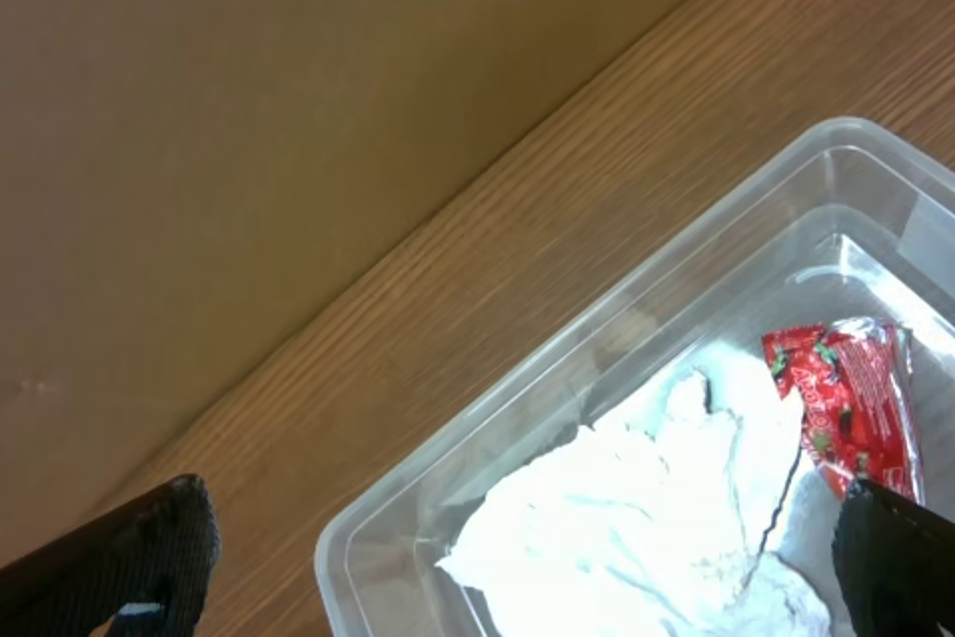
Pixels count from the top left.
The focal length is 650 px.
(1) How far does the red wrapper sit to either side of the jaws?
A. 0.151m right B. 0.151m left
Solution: A.
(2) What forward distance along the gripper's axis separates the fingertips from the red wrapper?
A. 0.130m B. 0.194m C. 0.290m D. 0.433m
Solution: B.
